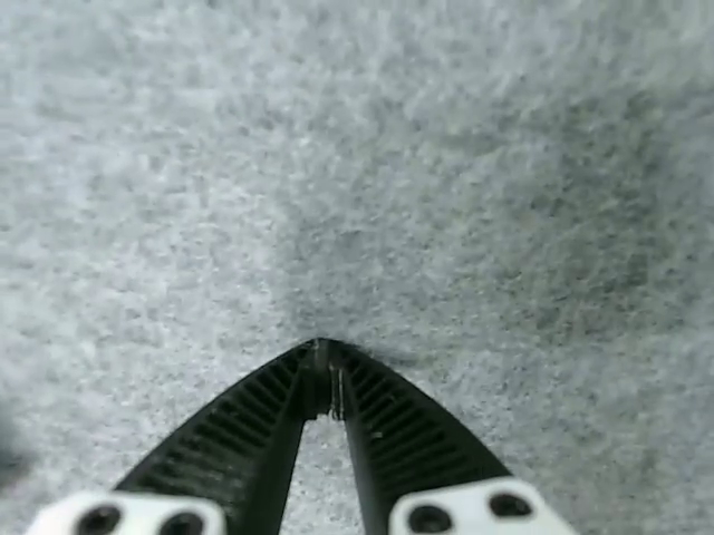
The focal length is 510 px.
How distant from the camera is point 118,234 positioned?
0.103 meters

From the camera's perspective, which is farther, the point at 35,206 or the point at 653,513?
the point at 653,513

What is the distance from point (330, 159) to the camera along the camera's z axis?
9.4 cm

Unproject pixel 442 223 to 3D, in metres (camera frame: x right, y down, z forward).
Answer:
(0.019, -0.008, 0.100)

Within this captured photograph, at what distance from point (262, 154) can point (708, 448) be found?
0.132m

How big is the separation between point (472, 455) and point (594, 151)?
0.058m

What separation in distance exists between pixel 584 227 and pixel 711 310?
3.7 cm

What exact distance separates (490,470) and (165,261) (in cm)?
7.3

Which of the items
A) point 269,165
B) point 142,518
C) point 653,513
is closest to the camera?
point 142,518

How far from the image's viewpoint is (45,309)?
11.2 cm

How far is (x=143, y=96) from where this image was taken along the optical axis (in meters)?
0.090

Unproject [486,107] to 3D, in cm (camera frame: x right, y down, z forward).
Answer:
(2.5, -2.7, 8.9)

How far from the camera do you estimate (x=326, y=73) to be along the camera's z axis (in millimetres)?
87

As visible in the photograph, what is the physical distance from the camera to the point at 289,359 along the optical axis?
0.112 metres

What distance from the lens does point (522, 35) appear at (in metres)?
0.083

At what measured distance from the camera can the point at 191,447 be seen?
90mm

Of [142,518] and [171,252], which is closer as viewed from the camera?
[142,518]

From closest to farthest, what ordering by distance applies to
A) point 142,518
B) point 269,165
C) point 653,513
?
point 142,518
point 269,165
point 653,513

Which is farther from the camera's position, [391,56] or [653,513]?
[653,513]

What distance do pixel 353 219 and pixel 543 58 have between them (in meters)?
0.043

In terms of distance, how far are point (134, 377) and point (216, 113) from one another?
6.8 centimetres

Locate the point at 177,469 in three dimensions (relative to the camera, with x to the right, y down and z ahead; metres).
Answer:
(-0.028, 0.034, 0.084)

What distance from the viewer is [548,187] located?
9.5 centimetres
